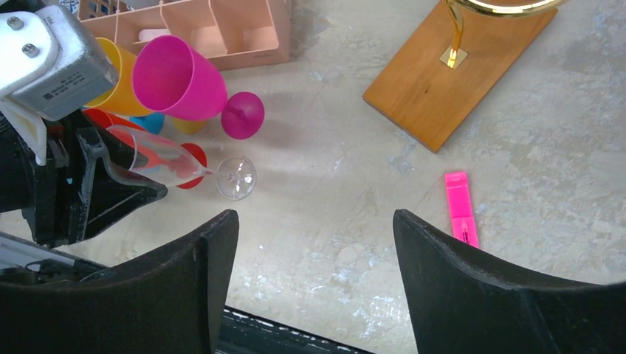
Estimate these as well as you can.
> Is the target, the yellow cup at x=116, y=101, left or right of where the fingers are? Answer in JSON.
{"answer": "left"}
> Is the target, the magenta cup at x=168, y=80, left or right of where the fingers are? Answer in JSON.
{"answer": "left"}
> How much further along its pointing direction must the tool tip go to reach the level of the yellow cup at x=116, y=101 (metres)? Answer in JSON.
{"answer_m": 0.221}
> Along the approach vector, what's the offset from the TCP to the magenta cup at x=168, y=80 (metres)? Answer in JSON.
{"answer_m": 0.256}
